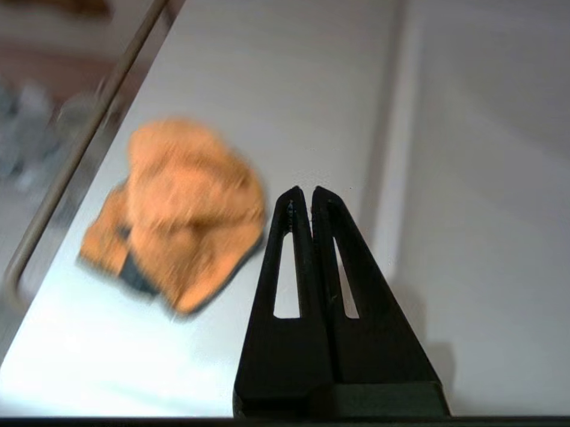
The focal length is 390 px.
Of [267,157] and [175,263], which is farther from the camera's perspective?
[267,157]

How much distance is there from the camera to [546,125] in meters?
0.379

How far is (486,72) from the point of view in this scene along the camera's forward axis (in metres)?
0.376

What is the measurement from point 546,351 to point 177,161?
297 millimetres

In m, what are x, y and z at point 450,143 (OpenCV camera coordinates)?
(0.150, -0.064, 0.358)

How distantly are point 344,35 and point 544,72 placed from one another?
191mm

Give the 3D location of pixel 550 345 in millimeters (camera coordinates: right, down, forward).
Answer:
(197, 98, 291)

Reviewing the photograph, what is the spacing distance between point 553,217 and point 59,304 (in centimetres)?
40.6

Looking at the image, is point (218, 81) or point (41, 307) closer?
point (41, 307)

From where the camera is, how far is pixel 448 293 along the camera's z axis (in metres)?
0.300

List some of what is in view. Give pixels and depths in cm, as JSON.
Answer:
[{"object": "towel", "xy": [177, 213], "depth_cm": 23.4}]

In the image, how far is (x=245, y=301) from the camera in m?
0.278

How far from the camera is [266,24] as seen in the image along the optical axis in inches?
16.27

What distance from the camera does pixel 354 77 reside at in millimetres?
379

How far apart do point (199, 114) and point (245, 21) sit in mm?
130

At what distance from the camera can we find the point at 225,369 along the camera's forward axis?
0.840 feet

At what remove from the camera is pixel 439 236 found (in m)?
0.318
